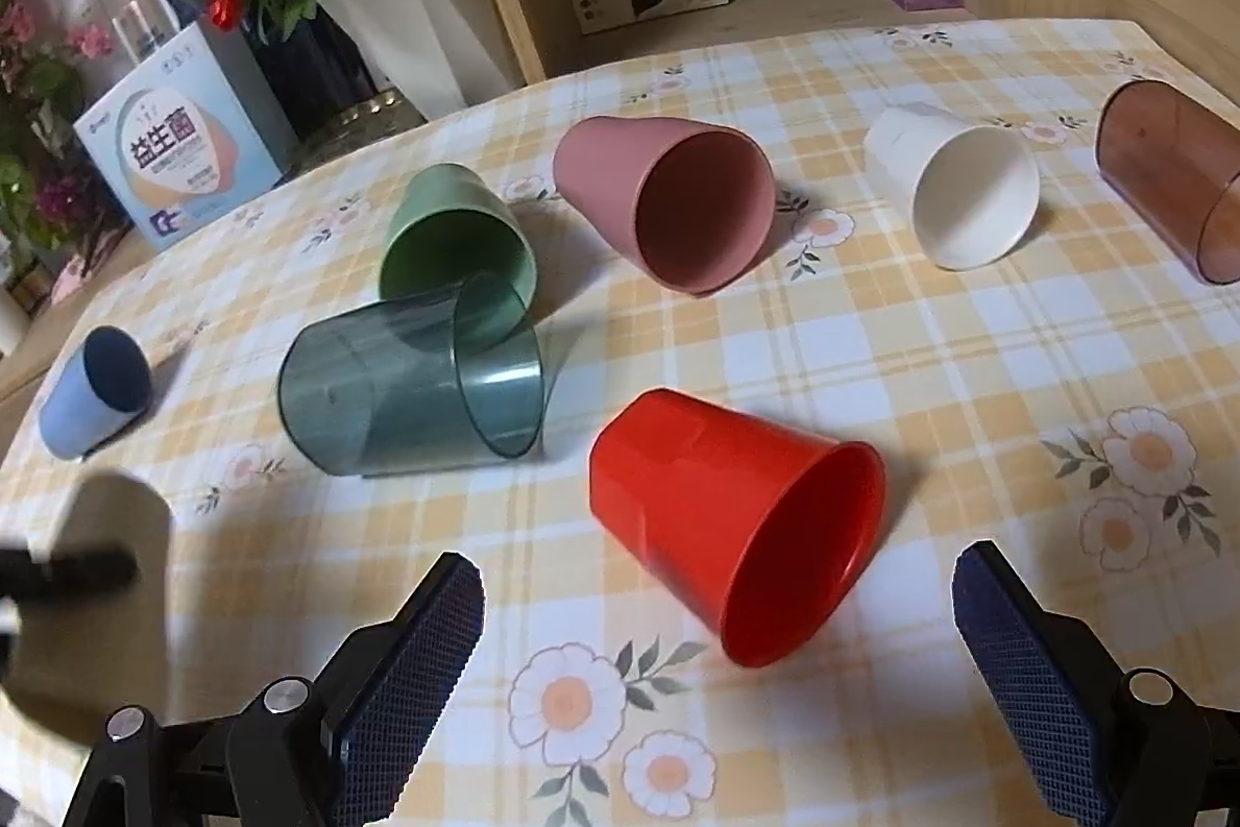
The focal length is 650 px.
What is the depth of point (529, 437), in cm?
24.3
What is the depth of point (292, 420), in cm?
21.0
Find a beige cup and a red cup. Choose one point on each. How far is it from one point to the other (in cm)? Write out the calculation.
Beige cup: pixel (963, 180), depth ≈ 26.2 cm
Red cup: pixel (754, 519), depth ≈ 13.9 cm
Offset across the image ≈ 15.9 cm
Depth offset = 26.2 - 13.9 = 12.3 cm
Total distance = sqrt(offset across the image^2 + depth offset^2) = sqrt(15.9^2 + 12.3^2) = 20.1 cm
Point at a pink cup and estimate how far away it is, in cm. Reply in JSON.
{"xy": [679, 195], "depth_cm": 29.8}
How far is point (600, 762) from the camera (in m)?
0.164
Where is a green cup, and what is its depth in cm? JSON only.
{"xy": [453, 227], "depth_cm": 28.3}
